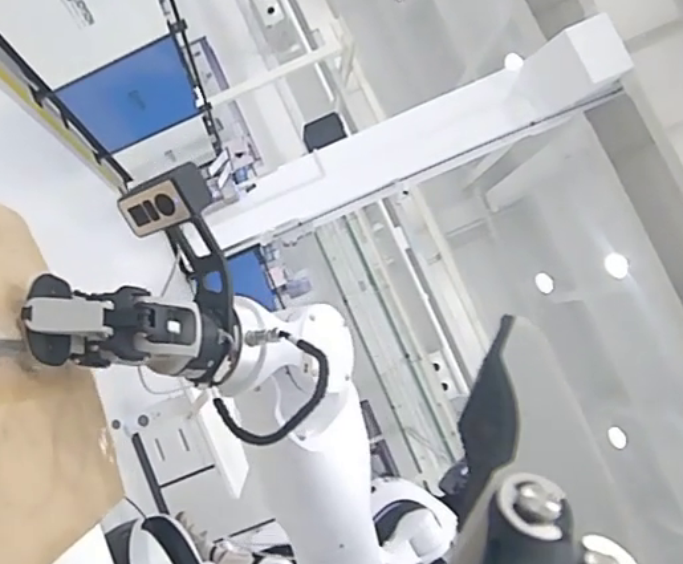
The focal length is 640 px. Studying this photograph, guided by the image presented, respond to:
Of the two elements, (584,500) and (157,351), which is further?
(157,351)

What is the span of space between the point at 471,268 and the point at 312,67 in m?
2.73

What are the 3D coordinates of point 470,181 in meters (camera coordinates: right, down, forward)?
(1.330, -1.073, 7.290)

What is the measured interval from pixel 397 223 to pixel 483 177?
99.5 cm

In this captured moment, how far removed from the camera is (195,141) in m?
5.75

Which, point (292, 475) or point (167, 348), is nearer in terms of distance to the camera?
point (167, 348)

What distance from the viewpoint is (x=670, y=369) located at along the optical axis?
19.655ft

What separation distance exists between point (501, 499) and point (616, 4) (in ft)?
17.50

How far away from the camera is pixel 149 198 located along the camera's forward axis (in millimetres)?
439

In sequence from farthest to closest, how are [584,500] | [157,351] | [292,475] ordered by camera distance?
[292,475] → [157,351] → [584,500]

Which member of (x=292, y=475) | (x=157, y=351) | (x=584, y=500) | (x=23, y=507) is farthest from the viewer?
(x=292, y=475)

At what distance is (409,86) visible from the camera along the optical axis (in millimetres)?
6568

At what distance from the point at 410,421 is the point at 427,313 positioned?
4.004ft

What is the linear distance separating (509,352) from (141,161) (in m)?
5.88

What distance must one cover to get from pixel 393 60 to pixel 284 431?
6517 millimetres

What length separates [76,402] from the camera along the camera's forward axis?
0.41 meters

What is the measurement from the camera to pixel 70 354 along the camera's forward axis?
38.6cm

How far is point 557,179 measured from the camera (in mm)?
6285

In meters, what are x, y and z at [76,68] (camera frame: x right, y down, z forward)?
(-1.754, -1.461, 4.020)

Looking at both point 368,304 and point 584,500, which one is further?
point 368,304

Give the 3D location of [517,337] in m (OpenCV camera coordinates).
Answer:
(0.030, 0.010, 0.119)

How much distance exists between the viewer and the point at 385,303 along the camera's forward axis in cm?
756.7

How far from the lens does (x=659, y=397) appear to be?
617.6cm
